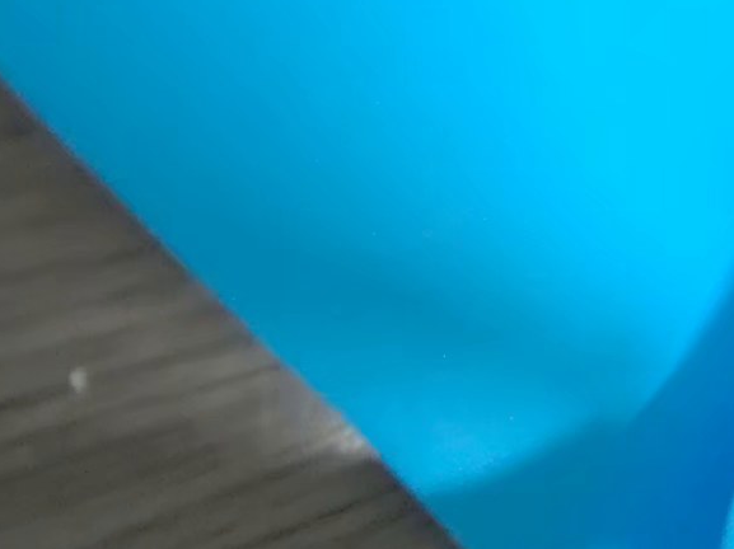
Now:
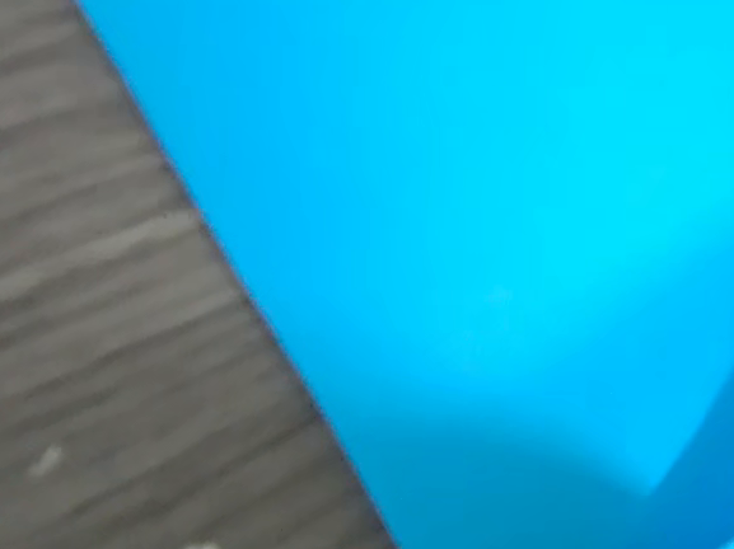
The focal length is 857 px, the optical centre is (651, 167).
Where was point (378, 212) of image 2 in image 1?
out of view
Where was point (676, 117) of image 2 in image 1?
out of view
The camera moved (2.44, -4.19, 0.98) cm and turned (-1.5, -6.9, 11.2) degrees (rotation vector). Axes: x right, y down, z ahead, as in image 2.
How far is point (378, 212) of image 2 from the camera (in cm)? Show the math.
In image 1: out of view, so can't triangulate
Estimated depth ≈ 8.2 cm
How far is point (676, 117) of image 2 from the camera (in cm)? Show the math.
In image 1: out of view, so can't triangulate
Estimated depth ≈ 9.7 cm
